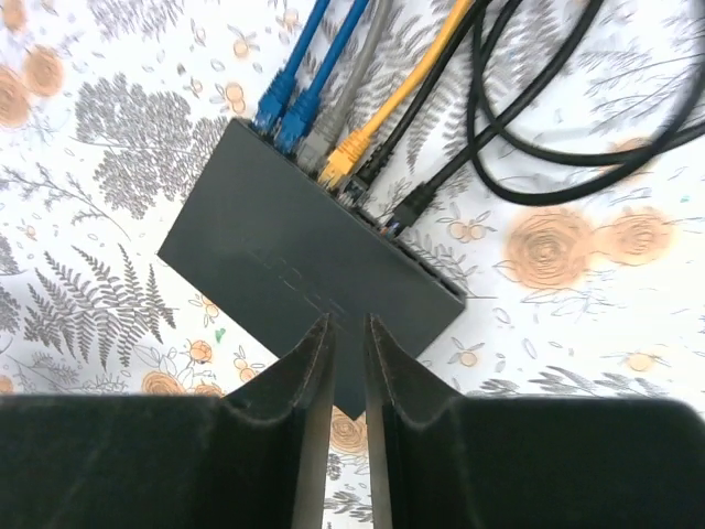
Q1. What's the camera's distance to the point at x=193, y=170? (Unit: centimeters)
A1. 26.9 centimeters.

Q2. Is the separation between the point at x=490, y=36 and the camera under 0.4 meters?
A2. Yes.

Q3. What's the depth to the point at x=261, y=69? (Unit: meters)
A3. 0.240 meters.

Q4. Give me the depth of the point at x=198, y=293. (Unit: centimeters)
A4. 29.5 centimeters.

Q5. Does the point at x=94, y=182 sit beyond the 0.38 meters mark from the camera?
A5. No.

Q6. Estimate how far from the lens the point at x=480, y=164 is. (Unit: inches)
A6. 8.6 inches.

